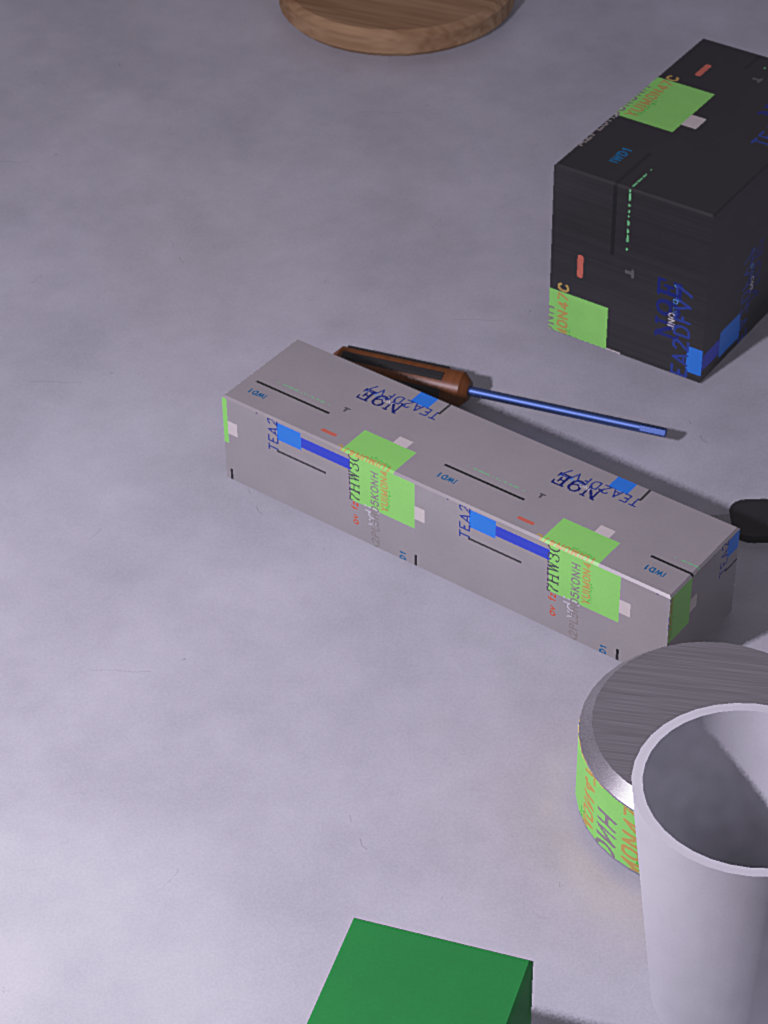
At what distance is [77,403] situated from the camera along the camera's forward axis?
3.141ft

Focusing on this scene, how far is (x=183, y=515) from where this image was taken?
0.903 meters

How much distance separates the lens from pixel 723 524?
2.734 ft

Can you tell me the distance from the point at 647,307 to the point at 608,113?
0.651 feet

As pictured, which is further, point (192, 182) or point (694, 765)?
point (192, 182)

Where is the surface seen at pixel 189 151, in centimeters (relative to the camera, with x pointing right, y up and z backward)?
(-8.8, 16.2, -110.4)

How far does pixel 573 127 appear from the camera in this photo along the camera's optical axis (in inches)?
43.90

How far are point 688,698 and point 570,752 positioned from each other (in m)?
0.051

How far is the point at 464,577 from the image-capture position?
0.864 meters

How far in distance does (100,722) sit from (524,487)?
167 millimetres

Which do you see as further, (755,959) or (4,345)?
(4,345)

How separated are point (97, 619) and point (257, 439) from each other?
0.092 meters

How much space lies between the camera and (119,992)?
2.392ft

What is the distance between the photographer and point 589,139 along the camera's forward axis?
0.956m

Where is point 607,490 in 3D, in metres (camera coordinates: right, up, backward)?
(0.077, 0.007, -0.849)

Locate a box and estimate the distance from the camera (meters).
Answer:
(668, 217), 0.925 meters

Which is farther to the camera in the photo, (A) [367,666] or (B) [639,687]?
(A) [367,666]

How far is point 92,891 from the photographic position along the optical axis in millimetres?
760
